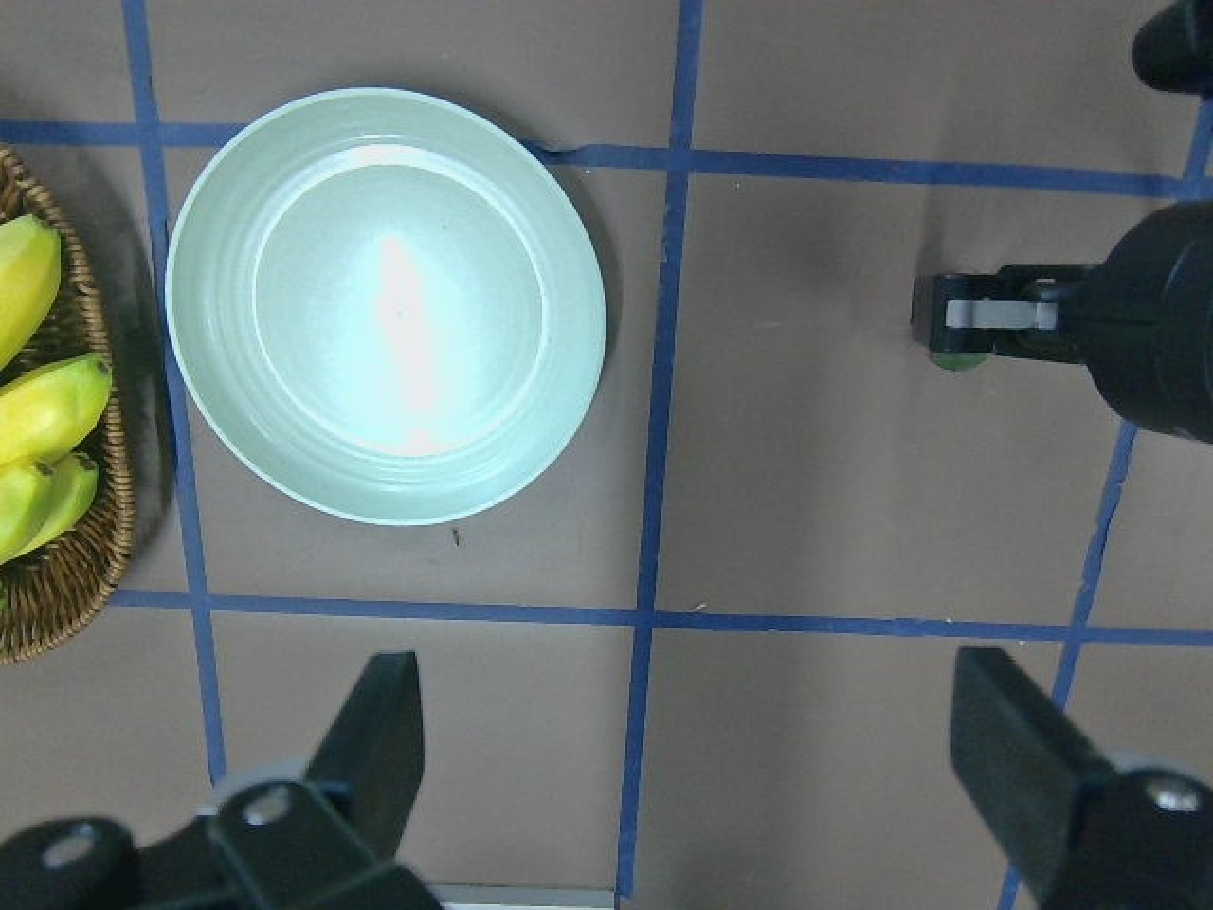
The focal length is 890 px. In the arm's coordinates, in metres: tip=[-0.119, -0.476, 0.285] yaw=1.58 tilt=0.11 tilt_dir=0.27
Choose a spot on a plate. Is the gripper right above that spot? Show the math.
Plate: at (385, 283)
Where the gripper would land: (640, 349)
Error right in the image ≈ -0.118 m
Error up in the image ≈ 0.036 m
Image right, in the arm's axes = (cos(yaw), sin(yaw)) = (cos(1.58), sin(1.58)) = (-0.009, 1.000)
Image up, in the arm's axes = (-sin(yaw), cos(yaw)) = (-1.000, -0.009)
Move = error right * image right + error up * image up = -0.118 * (-0.009, 1.000) + 0.036 * (-1.000, -0.009) = (-0.035, -0.118) m
New position = tip + move = (-0.119, -0.476) + (-0.035, -0.118) = (-0.154, -0.594) m
Distance to move = sqrt((-0.035)^2 + (-0.118)^2) = 0.123 m
Lined up (within 0.02 m)? 0.123 >= 0.02, so no
